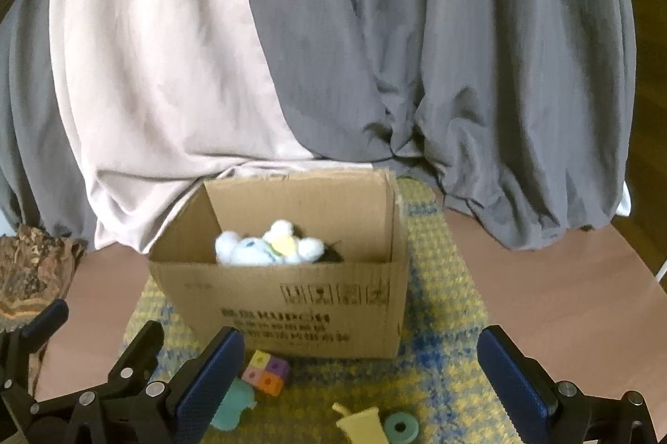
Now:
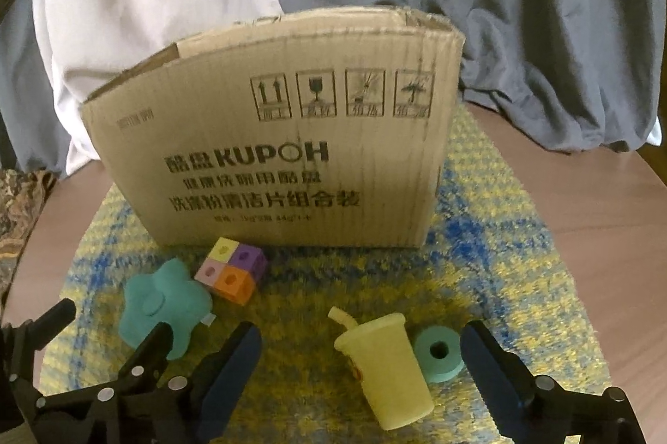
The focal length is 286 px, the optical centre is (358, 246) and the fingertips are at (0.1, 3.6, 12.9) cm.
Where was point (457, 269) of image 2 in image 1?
[417, 373]
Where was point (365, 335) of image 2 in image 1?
[354, 420]
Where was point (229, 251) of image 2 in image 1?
[264, 361]
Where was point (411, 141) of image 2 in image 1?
[378, 314]
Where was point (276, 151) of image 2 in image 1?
[297, 316]
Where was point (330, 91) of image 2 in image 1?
[329, 294]
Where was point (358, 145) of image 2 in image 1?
[347, 316]
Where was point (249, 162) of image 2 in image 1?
[280, 319]
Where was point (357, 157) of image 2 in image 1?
[346, 321]
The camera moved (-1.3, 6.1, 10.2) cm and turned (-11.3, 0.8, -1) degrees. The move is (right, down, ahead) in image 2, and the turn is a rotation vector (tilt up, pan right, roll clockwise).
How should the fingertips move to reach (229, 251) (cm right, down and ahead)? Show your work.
Same point in image 1: (264, 361)
Lens distortion: too large to triangulate
Depth ≈ 19.1 cm
Right of the camera ≈ -9.3 cm
Down from the camera ≈ 0.3 cm
From the fingertips = (right, down, depth) - fingertips = (-9.3, 0.3, 19.1) - (0.1, 3.6, 12.9) = (-9.4, -3.3, 6.2) cm
Between the fingers? no
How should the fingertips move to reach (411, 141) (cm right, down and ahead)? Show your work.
Same point in image 1: (378, 314)
Lens distortion: small
Without the rotation = (378, 314) rotated by (11.3, -0.8, 1) degrees = (373, 257)
Disparity in y = 257 - 141 = 116 px
Pixels from centre = 257 - 246 = 11 px
Depth = (focal length · move down - pixels from centre · move ahead) / disparity = (286 · 6.1 - 11 · 10.2) / 116 = (1744.6 - 112.2) / 116 = 1632.4 / 116 = 14.1 cm
Right of the camera ≈ 2.8 cm
Down from the camera ≈ -5.5 cm
From the fingertips = (right, down, depth) - fingertips = (2.8, -5.5, 14.1) - (0.1, 3.6, 12.9) = (2.7, -9.1, 1.2) cm
Between the fingers? no
